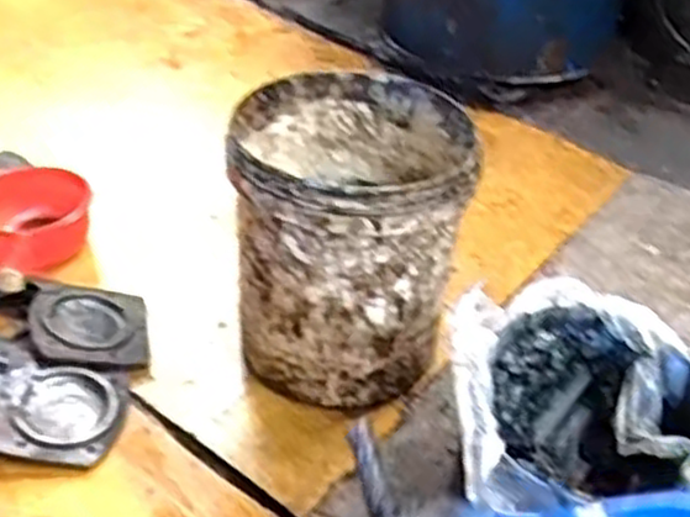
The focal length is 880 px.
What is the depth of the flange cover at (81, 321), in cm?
106.5
